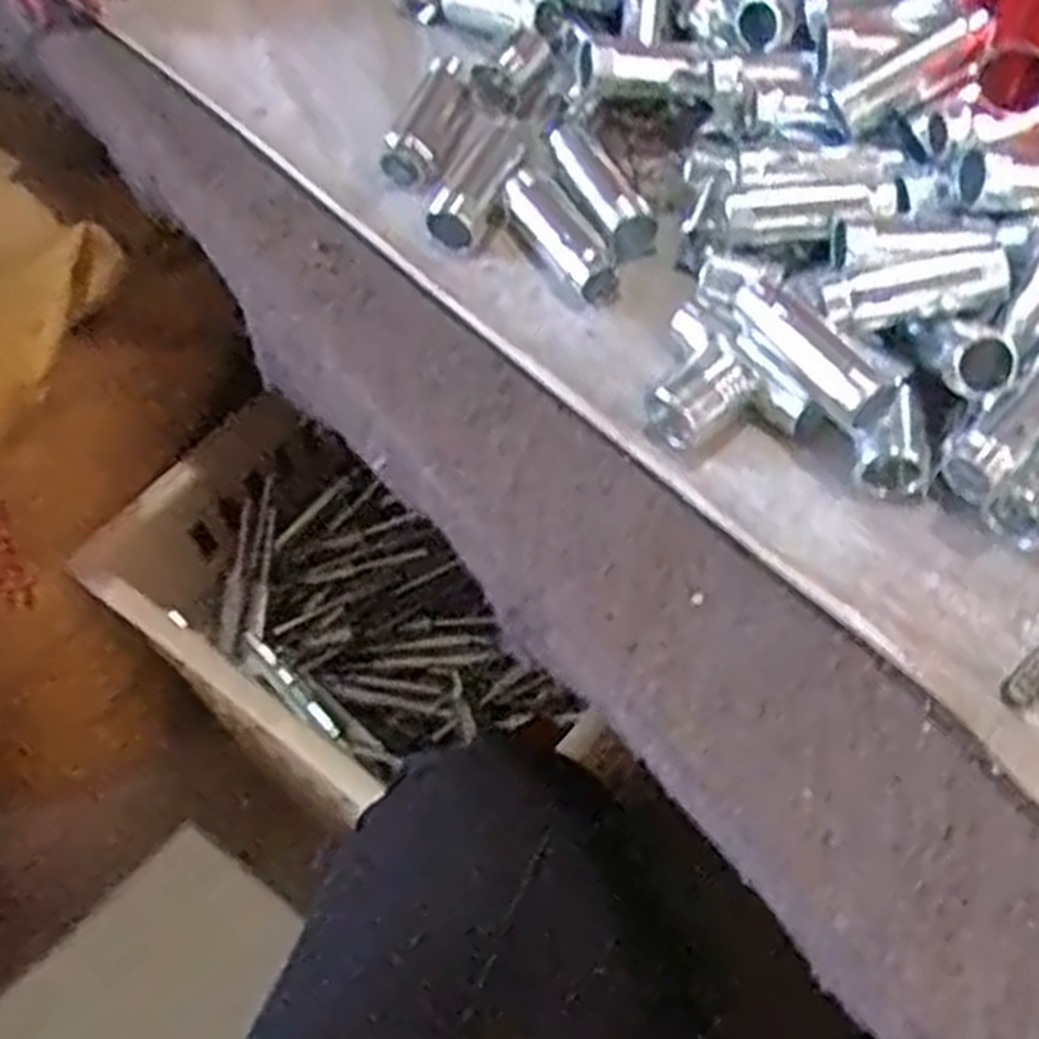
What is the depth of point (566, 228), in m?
0.47
